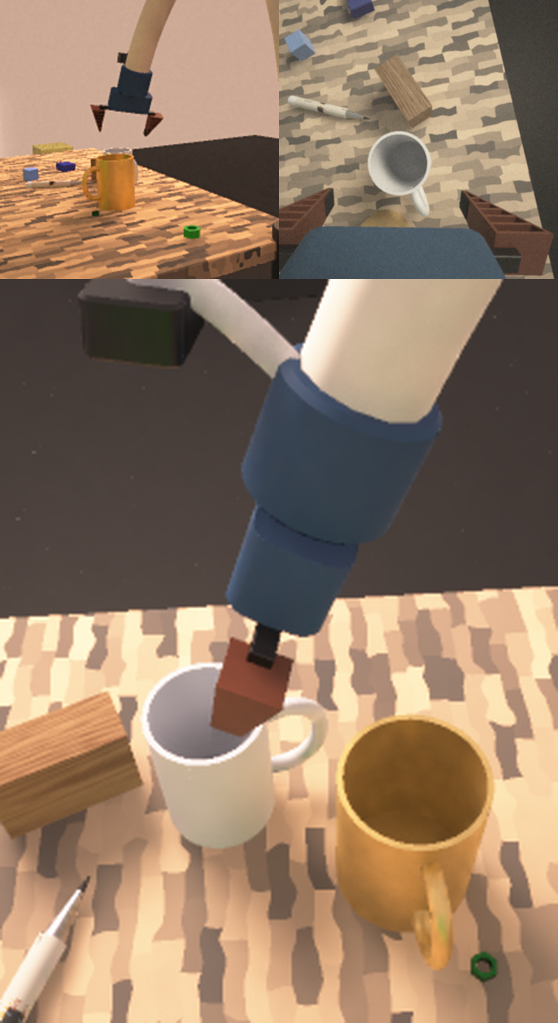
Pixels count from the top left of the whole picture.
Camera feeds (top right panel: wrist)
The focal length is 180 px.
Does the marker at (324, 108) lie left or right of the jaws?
left
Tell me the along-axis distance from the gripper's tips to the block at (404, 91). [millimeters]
117 mm
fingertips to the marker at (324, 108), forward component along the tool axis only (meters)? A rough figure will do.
0.17 m
